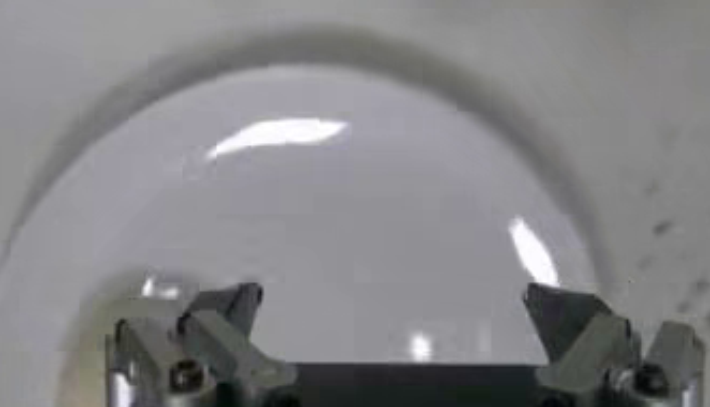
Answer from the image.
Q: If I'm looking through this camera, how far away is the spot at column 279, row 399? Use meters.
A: about 0.153 m
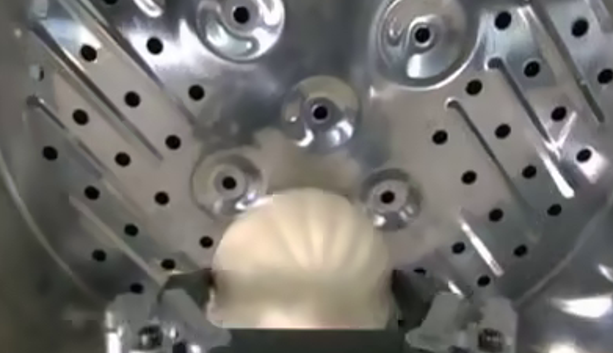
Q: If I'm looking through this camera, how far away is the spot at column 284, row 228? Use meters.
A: about 0.222 m
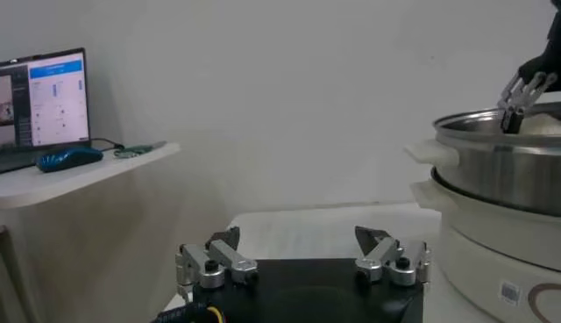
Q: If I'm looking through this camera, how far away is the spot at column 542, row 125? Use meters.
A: about 0.398 m
